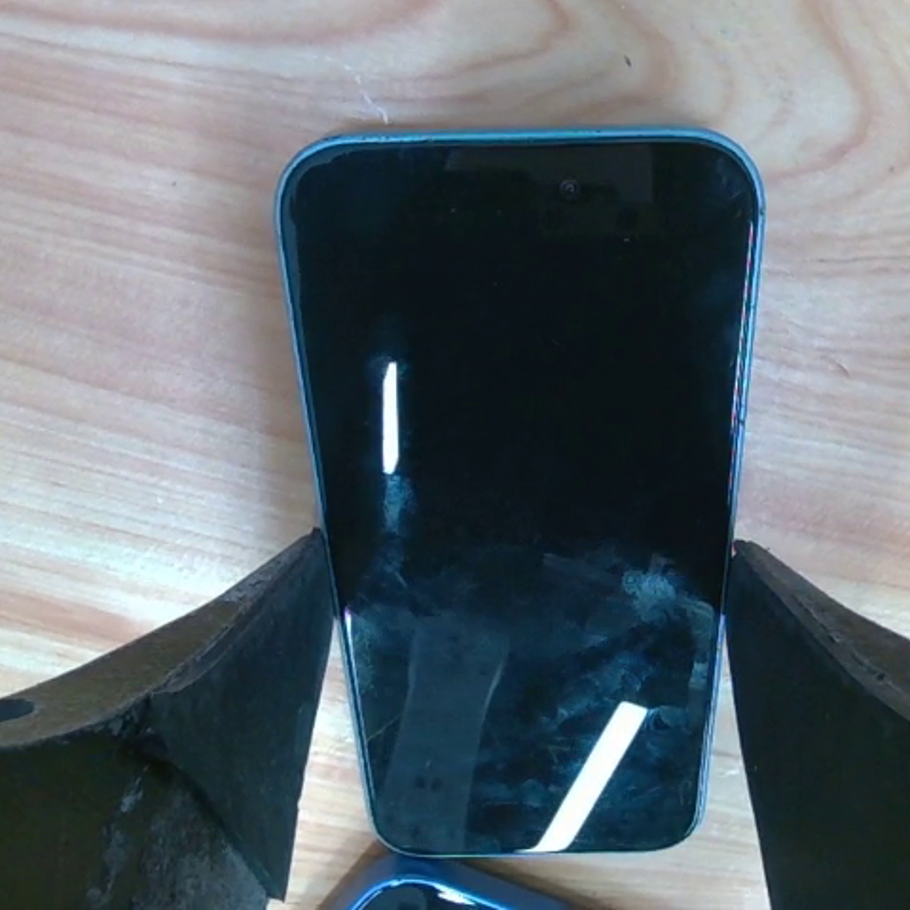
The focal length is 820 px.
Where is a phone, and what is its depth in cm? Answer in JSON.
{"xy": [522, 266], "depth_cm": 11.8}
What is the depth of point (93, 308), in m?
0.131
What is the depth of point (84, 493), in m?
0.144
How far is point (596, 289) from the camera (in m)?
0.120
